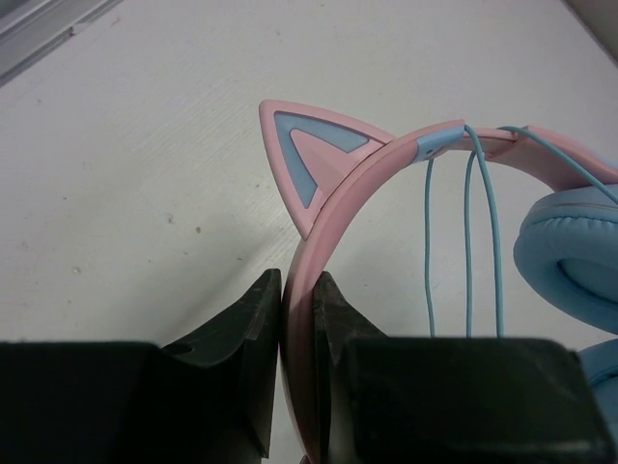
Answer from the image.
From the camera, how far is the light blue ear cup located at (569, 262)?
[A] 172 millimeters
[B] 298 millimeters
[A] 172 millimeters
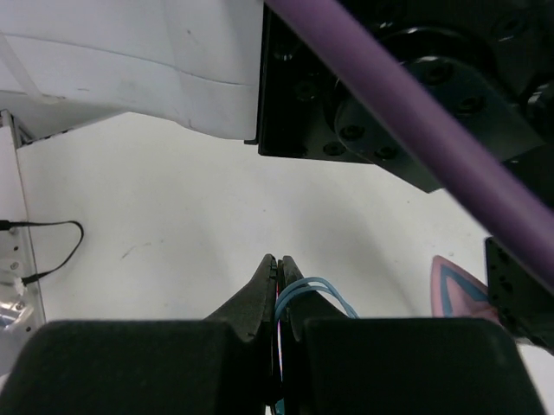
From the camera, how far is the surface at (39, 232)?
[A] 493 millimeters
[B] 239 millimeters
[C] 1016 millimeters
[A] 493 millimeters
